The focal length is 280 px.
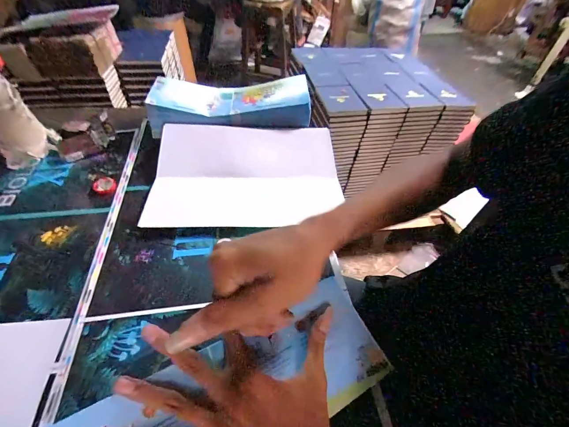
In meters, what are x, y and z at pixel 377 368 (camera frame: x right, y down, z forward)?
(0.092, 0.155, 0.278)

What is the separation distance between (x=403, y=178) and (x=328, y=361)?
3.861ft

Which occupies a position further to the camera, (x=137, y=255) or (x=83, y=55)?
(x=83, y=55)

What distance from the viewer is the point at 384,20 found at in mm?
2222

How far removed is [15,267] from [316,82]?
117.0cm

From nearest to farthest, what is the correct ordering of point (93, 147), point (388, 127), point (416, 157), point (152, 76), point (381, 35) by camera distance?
point (93, 147) → point (388, 127) → point (416, 157) → point (152, 76) → point (381, 35)

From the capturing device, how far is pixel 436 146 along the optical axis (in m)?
1.223

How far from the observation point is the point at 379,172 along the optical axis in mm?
1256

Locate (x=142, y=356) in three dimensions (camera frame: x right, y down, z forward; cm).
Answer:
(-15.2, 15.3, 29.8)

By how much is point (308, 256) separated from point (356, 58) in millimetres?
1345

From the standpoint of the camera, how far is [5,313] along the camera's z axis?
1.044 feet

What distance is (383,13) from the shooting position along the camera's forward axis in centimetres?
217.0

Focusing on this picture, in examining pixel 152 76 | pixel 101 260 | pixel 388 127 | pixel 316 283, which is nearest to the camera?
pixel 316 283

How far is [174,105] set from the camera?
0.528 m

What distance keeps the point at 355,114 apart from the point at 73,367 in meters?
1.032

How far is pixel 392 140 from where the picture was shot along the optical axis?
1.155 metres

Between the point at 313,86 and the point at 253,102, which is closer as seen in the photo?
the point at 253,102

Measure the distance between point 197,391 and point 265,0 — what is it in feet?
8.635

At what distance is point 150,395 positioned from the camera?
227 mm

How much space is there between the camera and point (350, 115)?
1.034 m

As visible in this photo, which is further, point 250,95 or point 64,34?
point 64,34

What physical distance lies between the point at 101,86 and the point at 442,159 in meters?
1.580

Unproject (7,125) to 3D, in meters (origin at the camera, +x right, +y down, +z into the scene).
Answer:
(-0.396, -0.125, 0.399)
